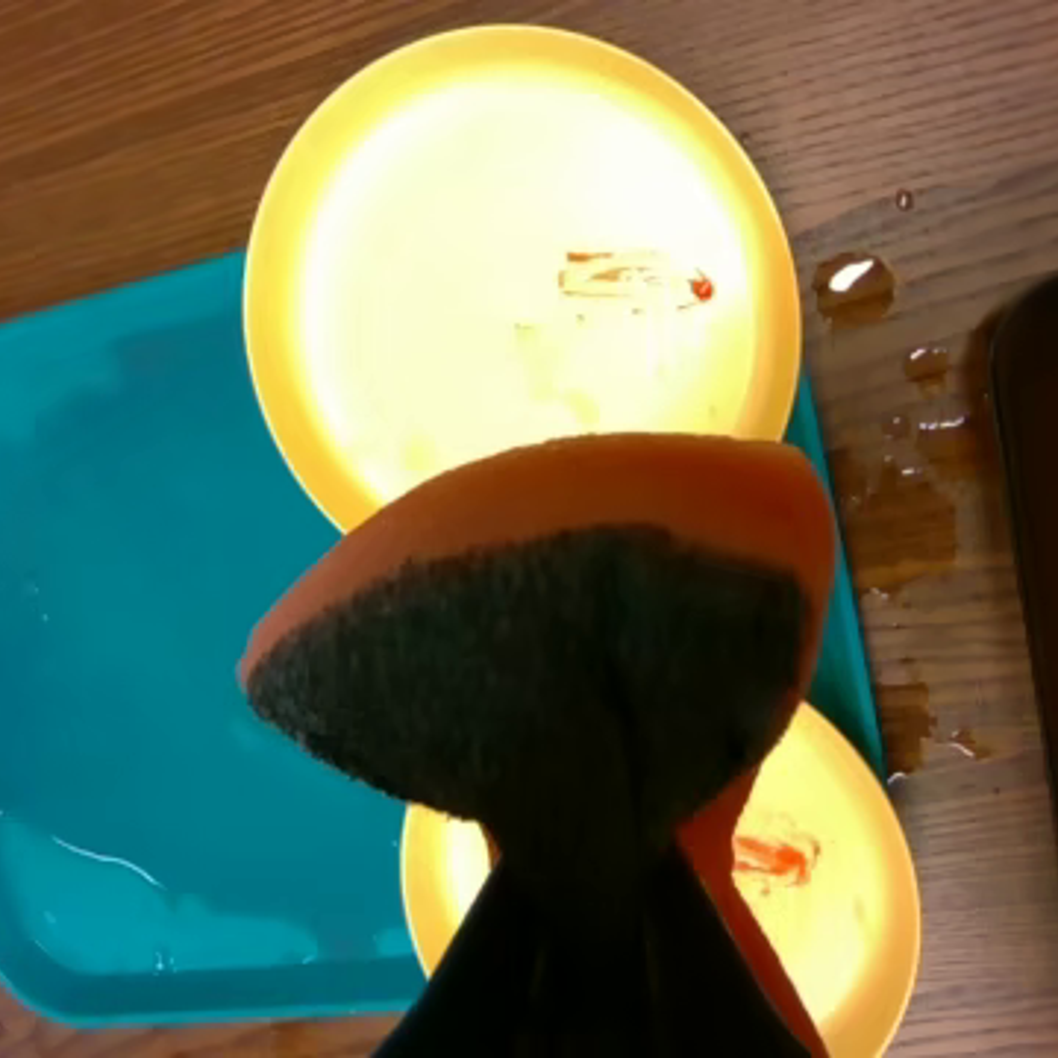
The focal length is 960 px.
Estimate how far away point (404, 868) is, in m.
0.362
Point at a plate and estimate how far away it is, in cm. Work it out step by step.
Position in the image: (524, 268)
Endpoints: (244, 312), (771, 203)
Apparent span = sqrt((771 - 244)^2 + (312 - 203)^2) = 538 px
Physical span: about 17.7 cm
Distance from the camera = focal length * physical span / apparent span = 960 * 17.7 / 538 = 31.6 cm
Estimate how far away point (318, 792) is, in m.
0.394
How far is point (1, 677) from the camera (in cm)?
42.0
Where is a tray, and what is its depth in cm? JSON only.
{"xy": [74, 524], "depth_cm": 39.4}
